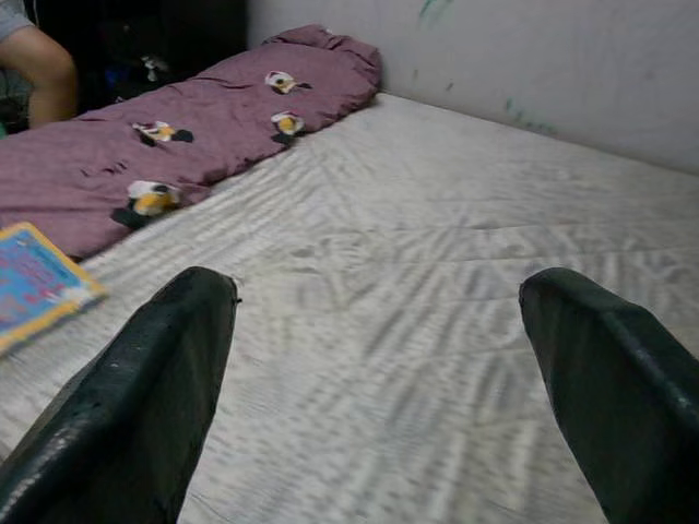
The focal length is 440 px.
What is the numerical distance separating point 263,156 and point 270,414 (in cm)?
63.2

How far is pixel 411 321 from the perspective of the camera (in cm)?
59.7

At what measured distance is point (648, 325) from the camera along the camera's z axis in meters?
0.070

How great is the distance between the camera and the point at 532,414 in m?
0.497

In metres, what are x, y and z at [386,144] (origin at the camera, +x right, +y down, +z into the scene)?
(0.087, -0.279, 1.081)

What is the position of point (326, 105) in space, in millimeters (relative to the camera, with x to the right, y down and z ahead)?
(-64, -408, 1176)

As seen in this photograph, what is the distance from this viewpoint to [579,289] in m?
0.085

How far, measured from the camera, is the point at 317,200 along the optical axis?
836 mm

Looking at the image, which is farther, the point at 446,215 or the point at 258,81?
the point at 258,81

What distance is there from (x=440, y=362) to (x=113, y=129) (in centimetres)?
86.7

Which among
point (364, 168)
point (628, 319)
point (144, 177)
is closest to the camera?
point (628, 319)

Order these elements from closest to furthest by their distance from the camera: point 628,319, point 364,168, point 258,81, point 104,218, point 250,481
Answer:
point 628,319
point 250,481
point 104,218
point 364,168
point 258,81

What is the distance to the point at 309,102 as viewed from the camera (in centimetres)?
118.1

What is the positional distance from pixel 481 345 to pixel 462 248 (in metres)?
0.221

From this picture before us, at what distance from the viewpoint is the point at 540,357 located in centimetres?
9.9

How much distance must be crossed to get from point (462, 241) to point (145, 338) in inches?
29.10

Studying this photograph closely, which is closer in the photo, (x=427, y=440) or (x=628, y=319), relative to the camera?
(x=628, y=319)

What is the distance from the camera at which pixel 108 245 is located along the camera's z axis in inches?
26.23

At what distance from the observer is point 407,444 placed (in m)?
0.451

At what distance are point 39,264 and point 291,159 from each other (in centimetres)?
52.3

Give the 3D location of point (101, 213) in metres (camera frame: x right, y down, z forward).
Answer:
(-0.392, -0.073, 0.699)

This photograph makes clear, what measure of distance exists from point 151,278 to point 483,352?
0.457 metres

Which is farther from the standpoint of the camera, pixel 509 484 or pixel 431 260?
pixel 431 260
